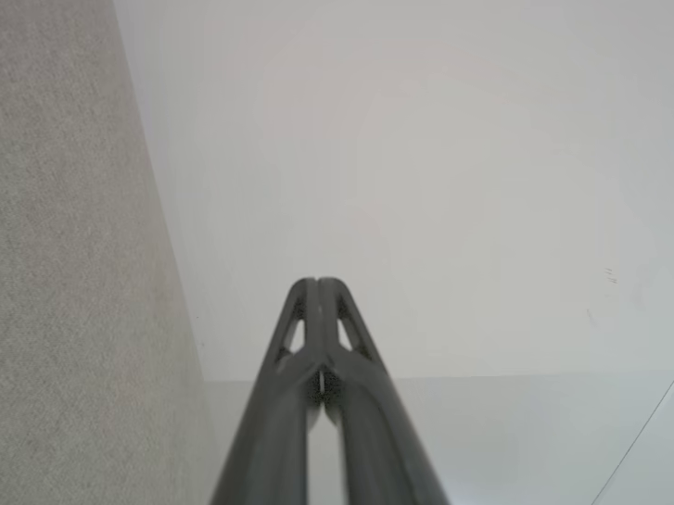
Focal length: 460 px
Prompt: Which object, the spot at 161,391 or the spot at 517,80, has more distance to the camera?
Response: The spot at 517,80

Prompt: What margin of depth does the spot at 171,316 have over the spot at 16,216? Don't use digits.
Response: Two hundred thirty-four millimetres

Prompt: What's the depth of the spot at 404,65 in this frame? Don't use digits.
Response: Four hundred sixty-four millimetres

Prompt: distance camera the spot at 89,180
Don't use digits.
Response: Two hundred seventy-six millimetres

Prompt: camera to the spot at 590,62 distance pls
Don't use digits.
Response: Four hundred fifty-eight millimetres

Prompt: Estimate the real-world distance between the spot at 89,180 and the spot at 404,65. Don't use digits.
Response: Three hundred thirty millimetres

